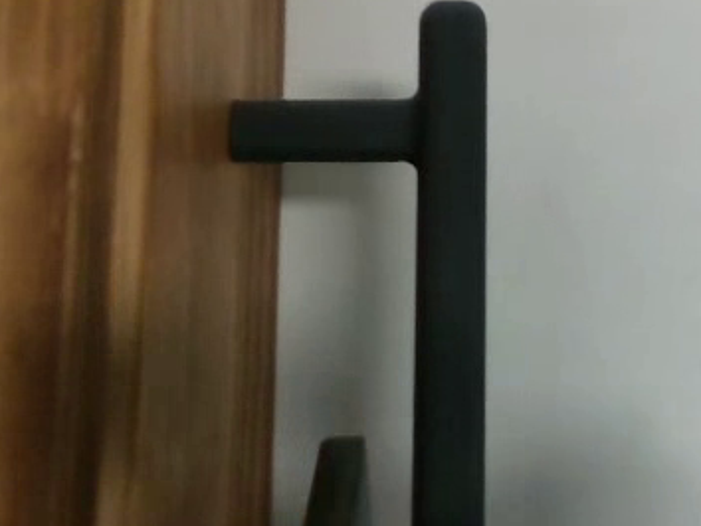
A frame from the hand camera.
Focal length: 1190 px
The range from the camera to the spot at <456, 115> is 9.8 inches.
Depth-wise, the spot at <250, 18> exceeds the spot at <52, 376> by 3.9 inches.
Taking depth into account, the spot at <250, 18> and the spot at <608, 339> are 4.6 inches apart.
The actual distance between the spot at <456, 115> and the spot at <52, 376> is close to 4.1 inches.
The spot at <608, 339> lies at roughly 11.6 inches from the camera.
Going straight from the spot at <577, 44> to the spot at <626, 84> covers 0.7 inches.
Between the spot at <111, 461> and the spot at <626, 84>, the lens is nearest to the spot at <111, 461>.
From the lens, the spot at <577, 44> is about 12.3 inches away.
